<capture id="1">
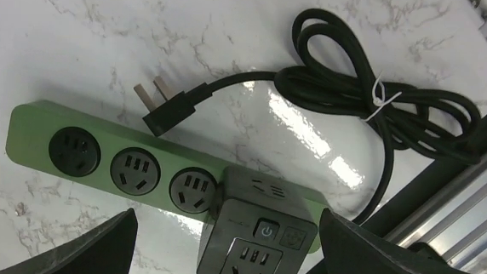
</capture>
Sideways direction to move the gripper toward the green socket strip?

Left

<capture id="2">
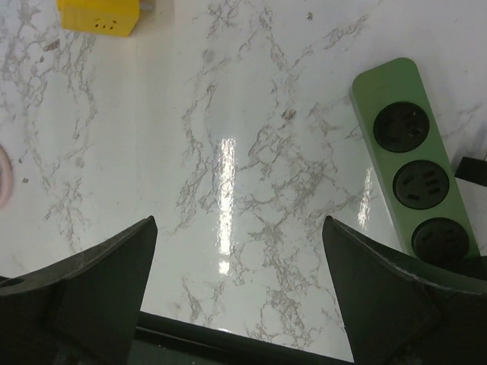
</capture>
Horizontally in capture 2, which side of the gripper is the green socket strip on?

Right

